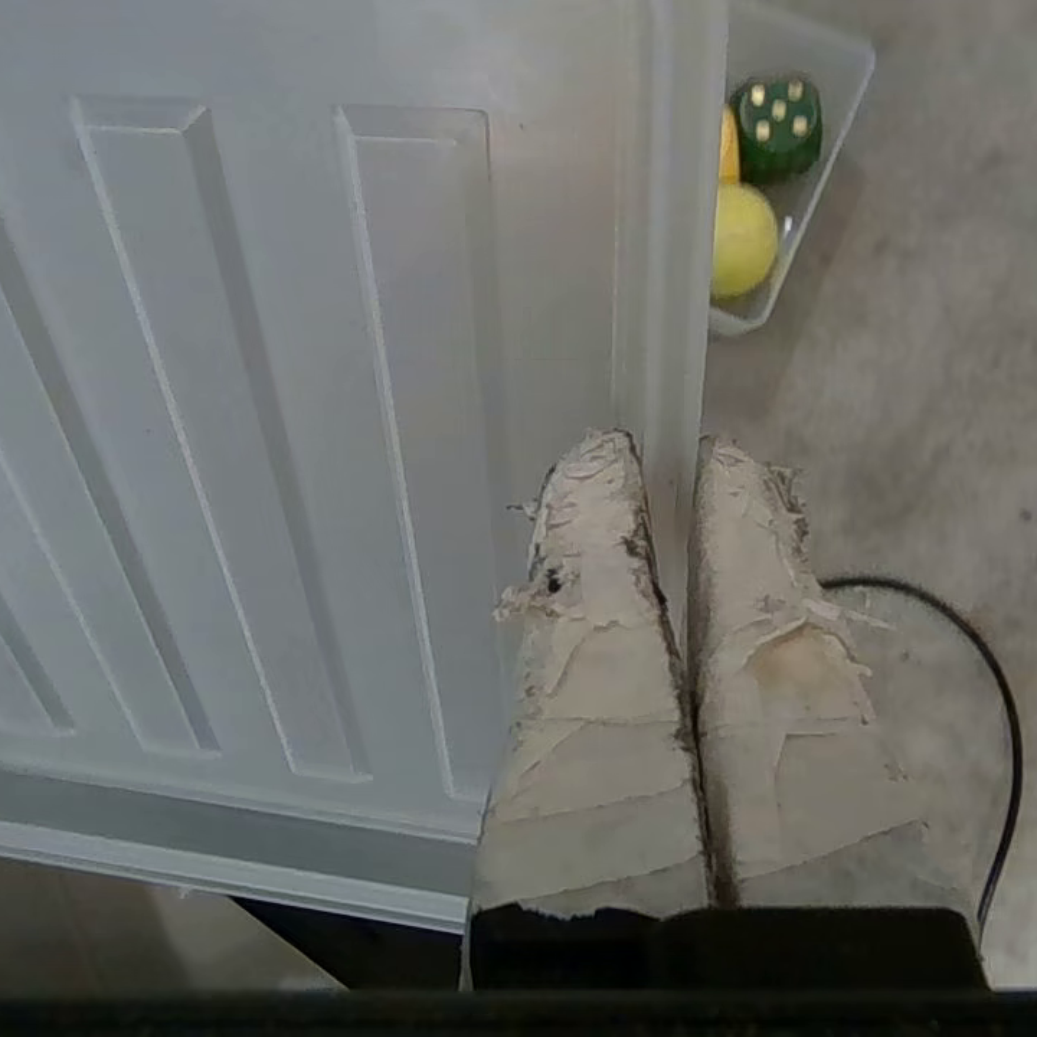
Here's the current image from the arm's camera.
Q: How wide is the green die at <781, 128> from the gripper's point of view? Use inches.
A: 1.9
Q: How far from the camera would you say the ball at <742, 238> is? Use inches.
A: 20.9
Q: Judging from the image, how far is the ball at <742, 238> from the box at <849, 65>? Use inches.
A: 4.4
